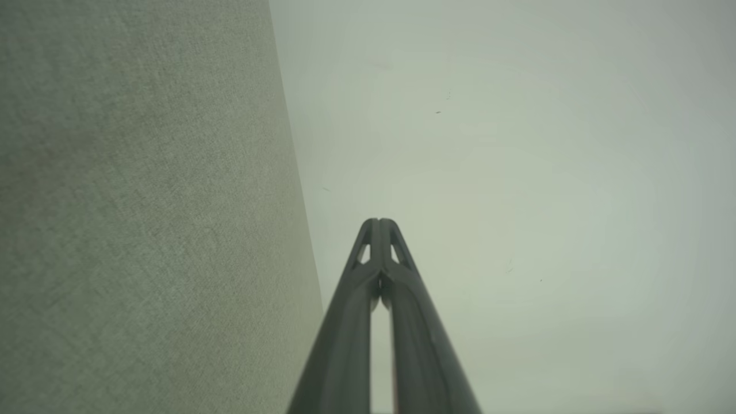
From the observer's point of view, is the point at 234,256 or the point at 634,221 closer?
the point at 234,256

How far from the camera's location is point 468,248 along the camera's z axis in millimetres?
613

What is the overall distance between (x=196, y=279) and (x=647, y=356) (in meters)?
1.097

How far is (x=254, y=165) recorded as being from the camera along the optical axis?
0.272m

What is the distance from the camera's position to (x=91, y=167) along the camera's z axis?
0.389 ft

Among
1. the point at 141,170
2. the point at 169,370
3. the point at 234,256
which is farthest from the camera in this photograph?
the point at 234,256

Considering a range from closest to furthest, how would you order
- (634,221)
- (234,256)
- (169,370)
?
(169,370), (234,256), (634,221)

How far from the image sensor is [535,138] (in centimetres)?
49.3

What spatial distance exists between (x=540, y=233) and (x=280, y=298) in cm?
54.1

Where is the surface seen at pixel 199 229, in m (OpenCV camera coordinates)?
(-0.119, 0.007, 0.190)

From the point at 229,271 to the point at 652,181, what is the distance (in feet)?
2.419

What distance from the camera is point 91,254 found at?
12.0 cm

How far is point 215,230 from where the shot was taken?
20.9cm

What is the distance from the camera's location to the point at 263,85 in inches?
11.92

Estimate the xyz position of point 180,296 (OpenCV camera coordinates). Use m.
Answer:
(-0.121, 0.050, 0.173)

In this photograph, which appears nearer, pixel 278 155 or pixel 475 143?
pixel 278 155

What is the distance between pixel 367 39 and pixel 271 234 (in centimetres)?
34.9

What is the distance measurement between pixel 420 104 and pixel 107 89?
43.6cm

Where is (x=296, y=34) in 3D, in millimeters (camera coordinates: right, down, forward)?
(-120, -302, 446)

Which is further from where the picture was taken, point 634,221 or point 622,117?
point 634,221

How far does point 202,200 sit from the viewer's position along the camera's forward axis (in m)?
0.192

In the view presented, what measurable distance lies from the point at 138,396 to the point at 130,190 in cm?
11.3

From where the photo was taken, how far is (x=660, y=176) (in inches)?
20.06
